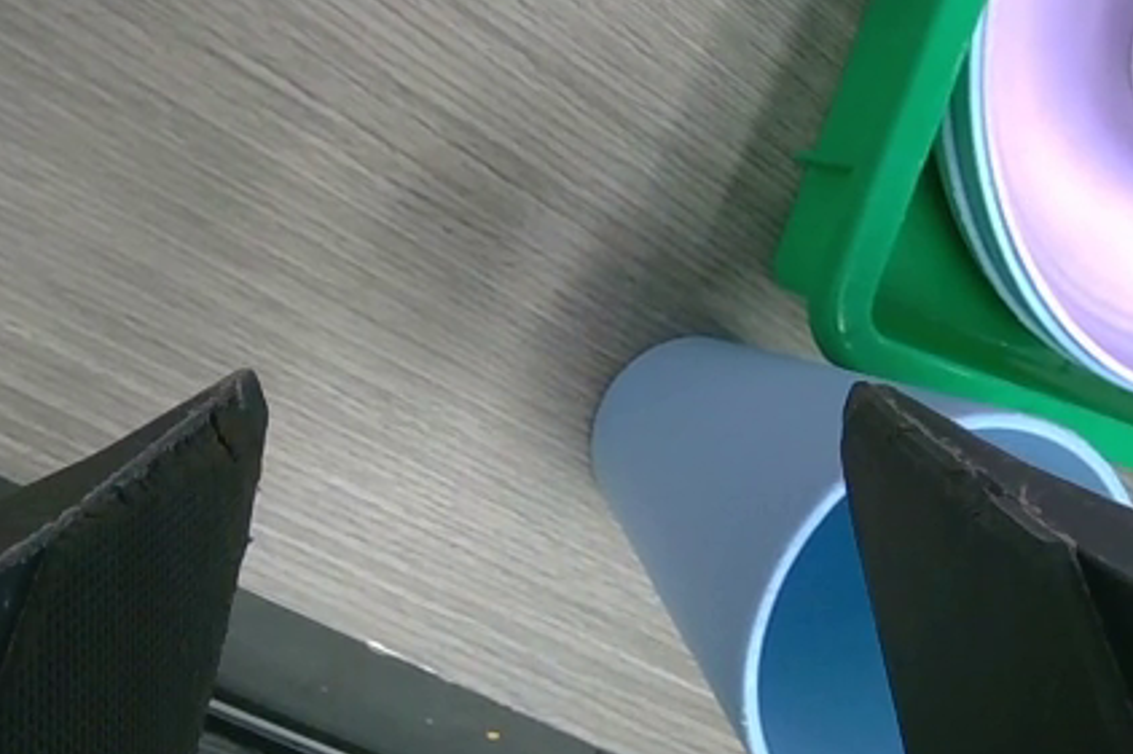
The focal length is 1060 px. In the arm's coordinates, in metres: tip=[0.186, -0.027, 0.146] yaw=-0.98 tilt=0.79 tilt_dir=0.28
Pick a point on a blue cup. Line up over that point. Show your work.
Blue cup: pixel (801, 537)
Going straight down, the gripper lands at: (413, 274)
Gap right in the picture ≈ 0.045 m
Gap up in the picture ≈ -0.029 m
Picture right, in the arm's axes = (cos(yaw), sin(yaw)) = (cos(-0.98), sin(-0.98)) = (0.557, -0.830)
Picture up, in the arm's axes = (-sin(yaw), cos(yaw)) = (0.830, 0.557)
Move = gap right · picture right + gap up · picture up = 0.045 · (0.557, -0.830) + (-0.029) · (0.830, 0.557) = (0.001, -0.054) m
New position = tip + move = (0.186, -0.027) + (0.001, -0.054) = (0.187, -0.081) m
Distance to move = √(0.001² + (-0.054)²) = 0.054 m
Lined up to begin with (within 0.02 m)? 0.054 ≥ 0.02, so no
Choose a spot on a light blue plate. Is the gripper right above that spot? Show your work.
Light blue plate: pixel (967, 202)
Going straight down, the gripper lands at: (413, 274)
Gap right in the picture ≈ 0.145 m
Gap up in the picture ≈ 0.019 m
Picture right, in the arm's axes = (cos(yaw), sin(yaw)) = (cos(-0.98), sin(-0.98)) = (0.557, -0.830)
Picture up, in the arm's axes = (-sin(yaw), cos(yaw)) = (0.830, 0.557)
Move = gap right · picture right + gap up · picture up = 0.145 · (0.557, -0.830) + 0.019 · (0.830, 0.557) = (0.097, -0.110) m
New position = tip + move = (0.186, -0.027) + (0.097, -0.110) = (0.283, -0.137) m
Distance to move = √(0.097² + (-0.110)²) = 0.147 m
Lined up (within 0.02 m)? 0.147 ≥ 0.02, so no
